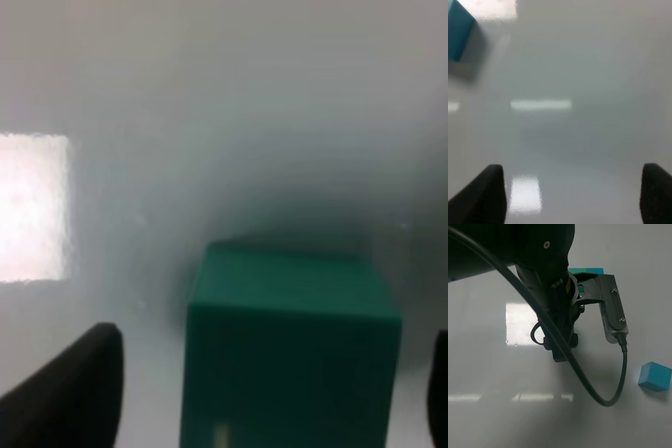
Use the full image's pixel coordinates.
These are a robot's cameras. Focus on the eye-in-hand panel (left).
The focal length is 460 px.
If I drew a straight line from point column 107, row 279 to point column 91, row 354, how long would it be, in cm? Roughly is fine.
My estimate is 3 centimetres.
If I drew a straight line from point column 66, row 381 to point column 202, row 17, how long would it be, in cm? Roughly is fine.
My estimate is 8 centimetres.
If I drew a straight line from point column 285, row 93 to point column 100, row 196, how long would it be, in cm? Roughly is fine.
My estimate is 5 centimetres.
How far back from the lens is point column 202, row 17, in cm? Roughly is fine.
10 centimetres.
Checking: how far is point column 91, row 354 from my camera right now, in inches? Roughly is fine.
Depth: 3 inches.
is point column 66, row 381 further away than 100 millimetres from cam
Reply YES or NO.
NO
